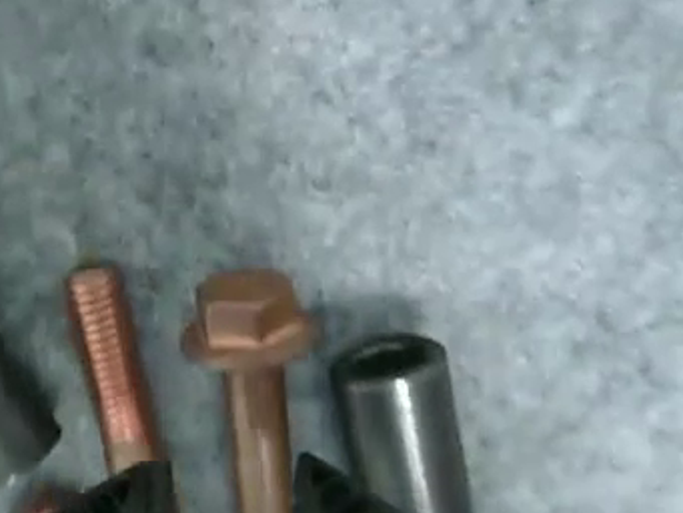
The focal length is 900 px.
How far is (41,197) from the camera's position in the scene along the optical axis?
13.7 centimetres

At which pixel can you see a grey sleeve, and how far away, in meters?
(409, 437), 0.135 meters

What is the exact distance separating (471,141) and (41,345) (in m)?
0.07

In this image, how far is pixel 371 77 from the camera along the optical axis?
137mm

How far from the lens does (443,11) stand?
13.6 cm

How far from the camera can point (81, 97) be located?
0.13m

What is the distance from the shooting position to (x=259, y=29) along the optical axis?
134mm

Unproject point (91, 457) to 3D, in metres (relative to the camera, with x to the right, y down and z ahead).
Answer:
(-0.042, 0.034, 0.148)

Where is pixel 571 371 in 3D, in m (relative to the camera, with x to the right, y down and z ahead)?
(0.037, 0.019, 0.151)

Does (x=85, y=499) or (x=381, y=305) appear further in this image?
(x=381, y=305)

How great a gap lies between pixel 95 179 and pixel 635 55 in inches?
3.19

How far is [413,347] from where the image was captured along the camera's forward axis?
0.14m

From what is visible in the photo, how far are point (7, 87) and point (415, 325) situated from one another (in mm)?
73

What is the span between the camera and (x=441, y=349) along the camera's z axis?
0.14 meters

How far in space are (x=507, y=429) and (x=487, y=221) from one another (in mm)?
35

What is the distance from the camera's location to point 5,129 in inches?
5.30

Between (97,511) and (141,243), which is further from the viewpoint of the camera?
(141,243)
